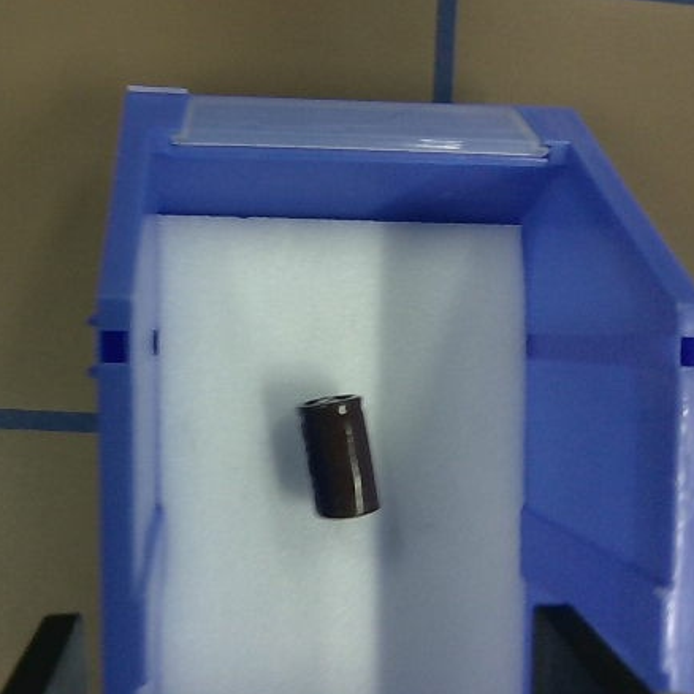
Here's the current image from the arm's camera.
In order to align with the capacitor, should the arm translate left or right?
Right.
vertical gripper-frame offset to the blue bin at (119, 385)?
Up: 4.0 centimetres.
Give me the depth of the capacitor.
33.4 centimetres.
